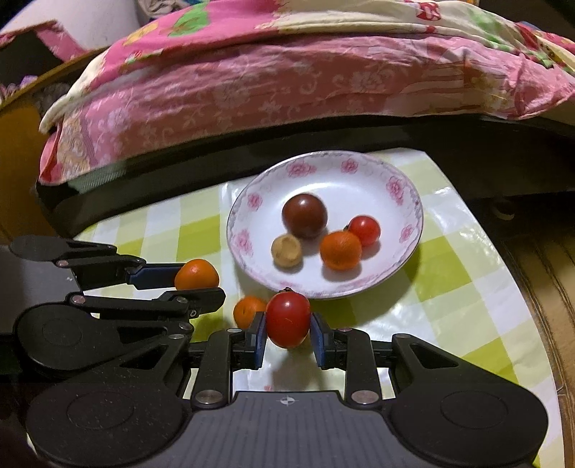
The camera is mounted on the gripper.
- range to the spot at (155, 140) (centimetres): 29.7
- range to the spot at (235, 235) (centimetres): 24.5
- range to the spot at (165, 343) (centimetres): 8.1
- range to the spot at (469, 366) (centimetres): 6.0
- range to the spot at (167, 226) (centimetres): 31.6
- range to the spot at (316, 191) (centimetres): 29.0
